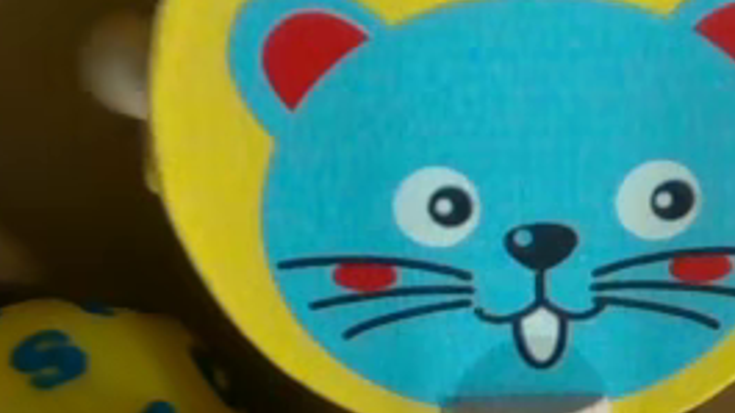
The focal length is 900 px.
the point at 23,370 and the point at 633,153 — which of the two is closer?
the point at 633,153

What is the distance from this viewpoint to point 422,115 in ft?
0.235

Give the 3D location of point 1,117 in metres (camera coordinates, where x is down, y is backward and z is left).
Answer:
(-0.014, -0.167, 0.060)

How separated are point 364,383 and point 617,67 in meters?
0.035

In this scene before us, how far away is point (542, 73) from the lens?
6.9 cm

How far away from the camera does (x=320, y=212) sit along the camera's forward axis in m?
0.076

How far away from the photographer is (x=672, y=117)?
0.069 meters

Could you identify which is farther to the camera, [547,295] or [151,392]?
[151,392]

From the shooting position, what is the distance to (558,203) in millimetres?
73

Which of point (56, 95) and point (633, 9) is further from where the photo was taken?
point (56, 95)

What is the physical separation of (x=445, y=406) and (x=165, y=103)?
0.112ft

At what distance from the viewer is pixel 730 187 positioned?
0.070m

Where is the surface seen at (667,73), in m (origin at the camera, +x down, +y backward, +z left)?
(-0.010, -0.068, -0.023)

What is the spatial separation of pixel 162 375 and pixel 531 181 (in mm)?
96

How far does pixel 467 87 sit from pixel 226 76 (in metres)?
0.019

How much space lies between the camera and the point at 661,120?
0.226 feet

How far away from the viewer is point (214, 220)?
7.8 cm

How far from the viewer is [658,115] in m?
0.069

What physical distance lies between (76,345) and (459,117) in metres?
0.099

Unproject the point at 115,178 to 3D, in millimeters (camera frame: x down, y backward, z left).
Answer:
(-4, -174, 44)
